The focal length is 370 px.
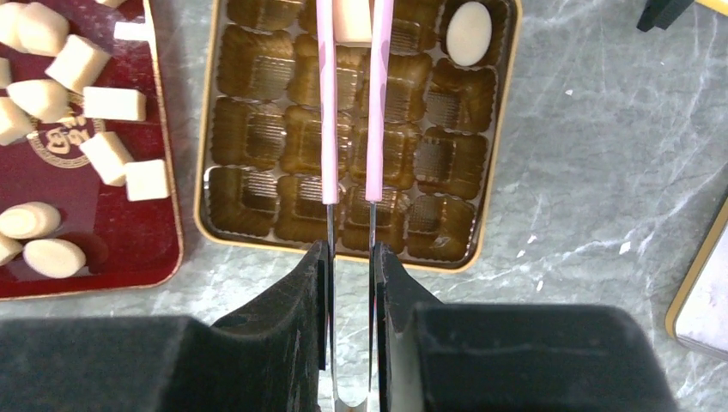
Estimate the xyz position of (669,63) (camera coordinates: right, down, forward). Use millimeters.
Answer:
(231, -109, 284)

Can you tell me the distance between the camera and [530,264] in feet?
0.981

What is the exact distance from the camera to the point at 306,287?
0.095 m

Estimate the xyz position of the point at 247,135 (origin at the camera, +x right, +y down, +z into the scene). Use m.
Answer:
(-0.089, -0.050, 0.269)

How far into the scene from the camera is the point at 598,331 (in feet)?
0.107

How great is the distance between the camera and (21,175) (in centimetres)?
27.5

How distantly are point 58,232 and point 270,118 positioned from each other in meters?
0.185

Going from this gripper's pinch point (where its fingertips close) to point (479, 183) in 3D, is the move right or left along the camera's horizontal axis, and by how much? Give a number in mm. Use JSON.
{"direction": "right", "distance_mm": 75}

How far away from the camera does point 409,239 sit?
25.0 centimetres

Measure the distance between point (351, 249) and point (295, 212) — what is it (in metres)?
0.052

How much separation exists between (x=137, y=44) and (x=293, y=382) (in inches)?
11.68

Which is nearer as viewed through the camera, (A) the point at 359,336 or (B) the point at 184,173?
(B) the point at 184,173

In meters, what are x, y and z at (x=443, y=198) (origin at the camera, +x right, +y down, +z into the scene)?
(0.049, -0.004, 0.252)

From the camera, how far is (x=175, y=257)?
0.934ft

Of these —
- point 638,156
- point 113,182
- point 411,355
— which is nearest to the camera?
point 411,355

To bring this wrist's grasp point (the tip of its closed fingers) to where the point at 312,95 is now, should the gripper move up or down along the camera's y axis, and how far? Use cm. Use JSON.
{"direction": "up", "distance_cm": 8.9}

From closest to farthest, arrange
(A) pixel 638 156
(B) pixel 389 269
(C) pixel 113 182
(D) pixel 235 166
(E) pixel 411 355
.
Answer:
(E) pixel 411 355 < (B) pixel 389 269 < (D) pixel 235 166 < (C) pixel 113 182 < (A) pixel 638 156

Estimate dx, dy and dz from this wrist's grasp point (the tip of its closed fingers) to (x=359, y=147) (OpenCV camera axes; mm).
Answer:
(-2, -59, 118)

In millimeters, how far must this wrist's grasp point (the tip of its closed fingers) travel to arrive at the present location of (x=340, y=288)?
156

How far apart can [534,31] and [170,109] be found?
279mm

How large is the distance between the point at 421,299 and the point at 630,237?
0.291m

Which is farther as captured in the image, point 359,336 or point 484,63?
point 359,336

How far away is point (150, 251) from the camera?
0.933ft

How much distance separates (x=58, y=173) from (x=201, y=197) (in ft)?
0.455

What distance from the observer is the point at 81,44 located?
0.252 metres

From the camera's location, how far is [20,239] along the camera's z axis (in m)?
0.277
